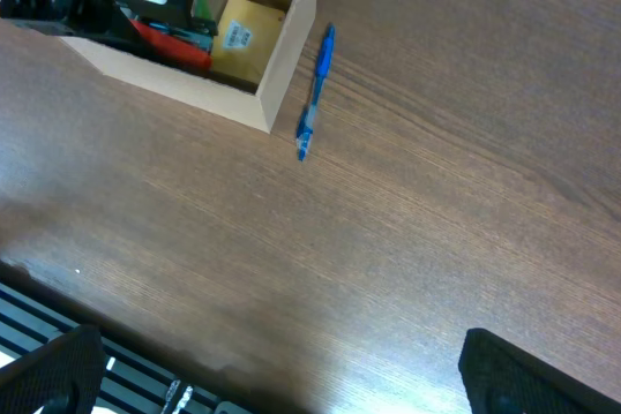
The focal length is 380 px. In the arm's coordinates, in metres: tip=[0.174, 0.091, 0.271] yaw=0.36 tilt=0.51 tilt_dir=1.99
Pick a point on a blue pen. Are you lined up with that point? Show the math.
Blue pen: at (304, 136)
Going straight down, the gripper lands at: (294, 263)
Offset right in the picture ≈ 0.009 m
Offset up in the picture ≈ 0.128 m
Picture right, in the arm's axes = (cos(yaw), sin(yaw)) = (cos(0.36), sin(0.36)) = (0.936, 0.352)
Picture up, in the arm's axes = (-sin(yaw), cos(yaw)) = (-0.352, 0.936)
Move = offset right · picture right + offset up · picture up = 0.009 · (0.936, 0.352) + 0.128 · (-0.352, 0.936) = (-0.037, 0.123) m
Target = tip + move = (0.174, 0.091) + (-0.037, 0.123) = (0.137, 0.214) m
Length of the move = √((-0.037)² + 0.123²) = 0.128 m
Lined up (within 0.02 m)? 0.128 ≥ 0.02, so no
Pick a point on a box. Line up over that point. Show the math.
Box: at (249, 108)
Going straight down, the gripper lands at: (294, 263)
Offset right in the picture ≈ -0.040 m
Offset up in the picture ≈ 0.139 m
Picture right, in the arm's axes = (cos(yaw), sin(yaw)) = (cos(0.36), sin(0.36)) = (0.936, 0.352)
Picture up, in the arm's axes = (-sin(yaw), cos(yaw)) = (-0.352, 0.936)
Move = offset right · picture right + offset up · picture up = -0.040 · (0.936, 0.352) + 0.139 · (-0.352, 0.936) = (-0.086, 0.116) m
Target = tip + move = (0.174, 0.091) + (-0.086, 0.116) = (0.088, 0.207) m
Length of the move = √((-0.086)² + 0.116²) = 0.144 m
Lined up before moving (within 0.02 m)? 0.144 ≥ 0.02, so no
